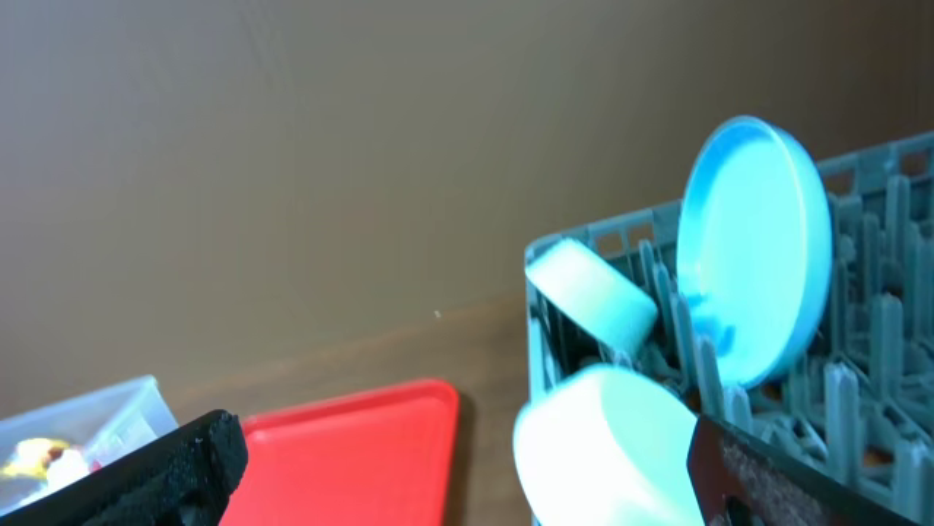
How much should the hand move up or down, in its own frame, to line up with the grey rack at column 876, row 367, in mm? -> Down by 112 mm
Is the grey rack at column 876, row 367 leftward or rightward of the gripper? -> Right
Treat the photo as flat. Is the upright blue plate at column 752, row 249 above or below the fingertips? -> Above
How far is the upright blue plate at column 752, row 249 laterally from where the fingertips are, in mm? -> Right by 212 mm
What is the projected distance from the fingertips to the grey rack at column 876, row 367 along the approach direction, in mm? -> Approx. 171 mm
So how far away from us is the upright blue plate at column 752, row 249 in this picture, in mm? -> Approx. 347 mm
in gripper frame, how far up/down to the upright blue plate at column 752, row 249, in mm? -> Down by 64 mm
